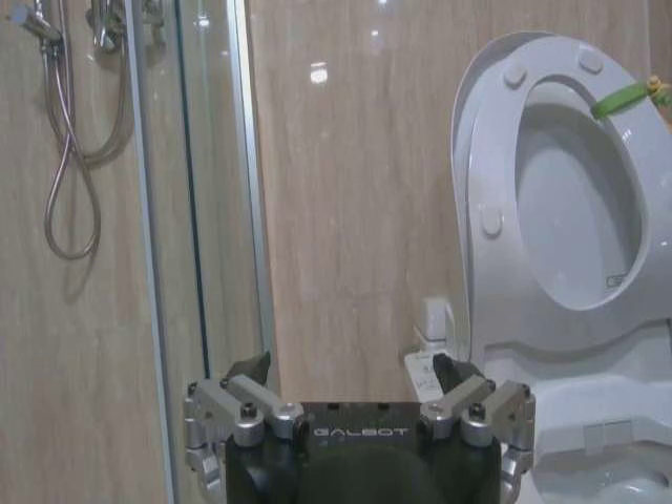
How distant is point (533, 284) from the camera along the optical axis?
54.2 centimetres

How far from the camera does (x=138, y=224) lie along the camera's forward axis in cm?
94.6

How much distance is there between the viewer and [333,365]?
91.2 centimetres

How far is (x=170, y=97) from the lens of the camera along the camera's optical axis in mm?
498

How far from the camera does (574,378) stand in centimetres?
56.6

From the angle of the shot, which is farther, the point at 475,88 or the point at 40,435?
the point at 40,435

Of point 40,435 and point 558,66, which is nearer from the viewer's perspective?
point 558,66

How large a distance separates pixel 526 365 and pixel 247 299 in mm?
640

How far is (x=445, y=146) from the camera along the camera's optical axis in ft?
3.057

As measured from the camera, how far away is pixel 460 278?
0.592 metres

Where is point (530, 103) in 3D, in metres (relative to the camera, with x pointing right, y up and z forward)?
(0.365, 0.217, 0.649)

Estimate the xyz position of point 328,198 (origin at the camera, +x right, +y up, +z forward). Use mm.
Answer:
(-32, 115, 937)

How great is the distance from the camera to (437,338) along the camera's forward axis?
74.8cm

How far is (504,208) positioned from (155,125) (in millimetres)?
542

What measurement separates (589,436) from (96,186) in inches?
47.10

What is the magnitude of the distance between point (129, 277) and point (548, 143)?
3.466 feet

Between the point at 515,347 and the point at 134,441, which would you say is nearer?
the point at 515,347

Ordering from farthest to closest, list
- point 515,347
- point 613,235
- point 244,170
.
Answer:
point 244,170, point 613,235, point 515,347

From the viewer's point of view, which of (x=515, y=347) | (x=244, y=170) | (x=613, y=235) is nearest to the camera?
(x=515, y=347)

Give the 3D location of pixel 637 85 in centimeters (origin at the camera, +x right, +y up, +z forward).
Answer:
(50.7, 21.6, 57.6)

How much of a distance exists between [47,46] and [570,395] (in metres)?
1.363

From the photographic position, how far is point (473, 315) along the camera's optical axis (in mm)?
548

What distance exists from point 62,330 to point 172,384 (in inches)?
27.20
